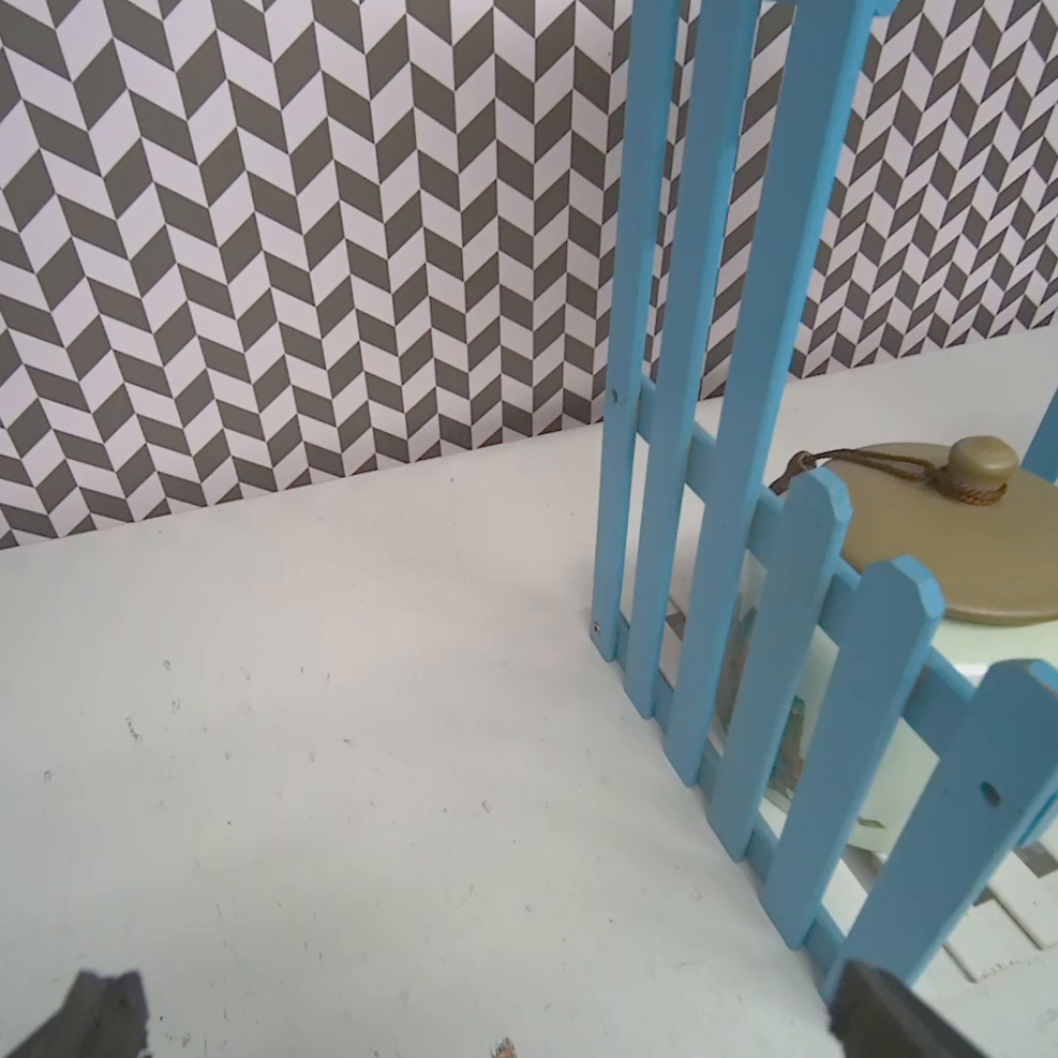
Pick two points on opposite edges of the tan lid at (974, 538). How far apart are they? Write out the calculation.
Physical size ~ 6.3 cm
Edges: (966, 438), (981, 622)
Size in pixels = sqrt((981 - 966)**2 + (622 - 438)**2) = 185 px
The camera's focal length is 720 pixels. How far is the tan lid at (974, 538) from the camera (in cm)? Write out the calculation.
Depth = focal length * physical size / size in pixels = 720 * 6.3 / 185 = 24.5 cm
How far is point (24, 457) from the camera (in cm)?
48.2
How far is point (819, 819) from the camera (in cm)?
23.6
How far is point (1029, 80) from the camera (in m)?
0.528
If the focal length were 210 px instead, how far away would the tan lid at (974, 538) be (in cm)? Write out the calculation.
Depth = focal length * physical size / size in pixels = 210 * 6.3 / 185 = 7.2 cm
